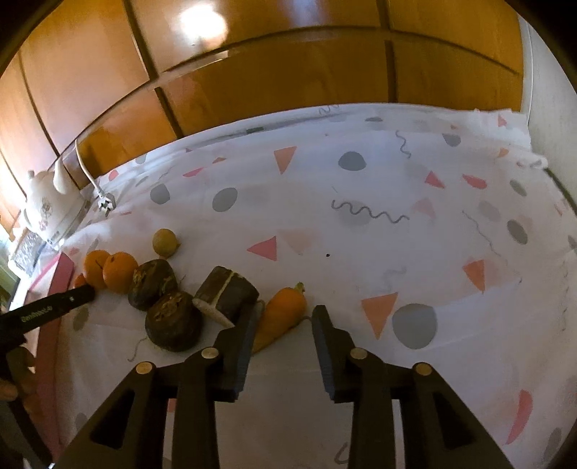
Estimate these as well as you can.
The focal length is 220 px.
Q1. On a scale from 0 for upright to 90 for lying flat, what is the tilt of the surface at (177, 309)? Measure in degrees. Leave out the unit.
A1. 82

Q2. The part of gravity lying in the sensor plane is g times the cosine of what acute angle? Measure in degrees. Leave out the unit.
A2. 47

